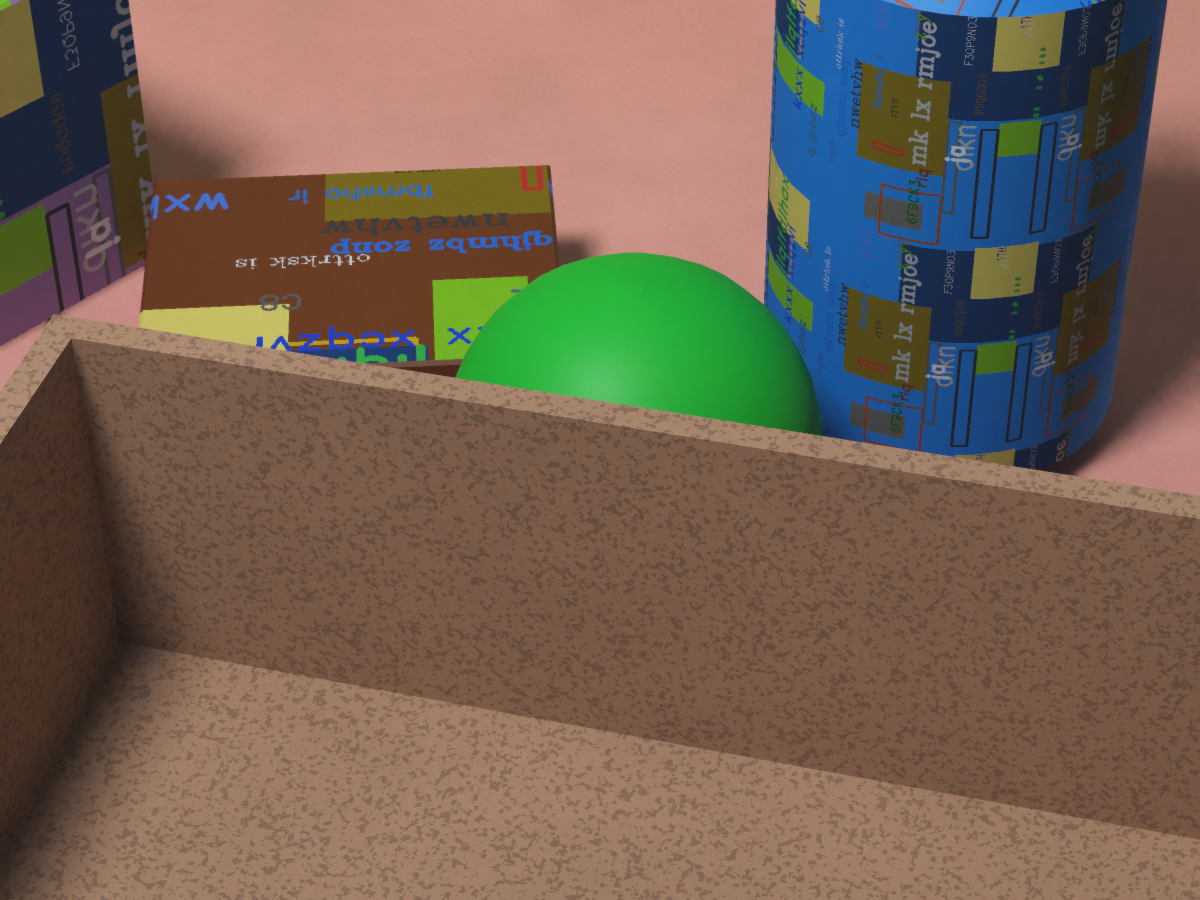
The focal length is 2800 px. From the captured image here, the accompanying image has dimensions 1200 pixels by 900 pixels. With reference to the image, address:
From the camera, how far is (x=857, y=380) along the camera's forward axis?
1.794ft

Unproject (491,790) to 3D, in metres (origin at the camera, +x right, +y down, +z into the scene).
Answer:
(-0.019, 0.061, 0.497)

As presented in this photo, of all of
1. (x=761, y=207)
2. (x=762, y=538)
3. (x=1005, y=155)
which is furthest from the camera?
(x=761, y=207)

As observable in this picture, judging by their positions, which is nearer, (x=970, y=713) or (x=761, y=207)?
(x=970, y=713)

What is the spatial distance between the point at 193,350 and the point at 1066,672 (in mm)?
158

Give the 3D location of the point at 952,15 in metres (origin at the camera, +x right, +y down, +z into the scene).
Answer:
(0.062, -0.076, 0.489)

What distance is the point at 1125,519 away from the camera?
447 mm

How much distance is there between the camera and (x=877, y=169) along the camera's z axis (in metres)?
0.515

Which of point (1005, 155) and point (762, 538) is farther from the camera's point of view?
point (1005, 155)

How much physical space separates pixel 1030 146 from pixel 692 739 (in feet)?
0.405

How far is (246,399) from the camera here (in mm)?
480

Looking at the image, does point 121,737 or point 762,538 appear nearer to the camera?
point 762,538

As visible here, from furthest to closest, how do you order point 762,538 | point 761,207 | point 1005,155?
point 761,207 → point 1005,155 → point 762,538

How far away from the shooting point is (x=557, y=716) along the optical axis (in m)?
0.510

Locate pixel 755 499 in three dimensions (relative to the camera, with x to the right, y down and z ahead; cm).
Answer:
(2.6, 0.8, 46.5)

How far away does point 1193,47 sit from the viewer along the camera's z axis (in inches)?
27.45

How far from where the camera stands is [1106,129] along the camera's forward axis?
1.683 ft

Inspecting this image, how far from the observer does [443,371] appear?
0.555m

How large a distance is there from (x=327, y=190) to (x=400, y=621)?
0.430ft

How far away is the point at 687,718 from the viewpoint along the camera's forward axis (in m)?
0.501

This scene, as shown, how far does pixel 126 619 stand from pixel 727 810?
4.70 inches

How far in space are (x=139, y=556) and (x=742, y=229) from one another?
0.608 ft

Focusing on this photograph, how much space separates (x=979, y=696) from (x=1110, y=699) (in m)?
0.022
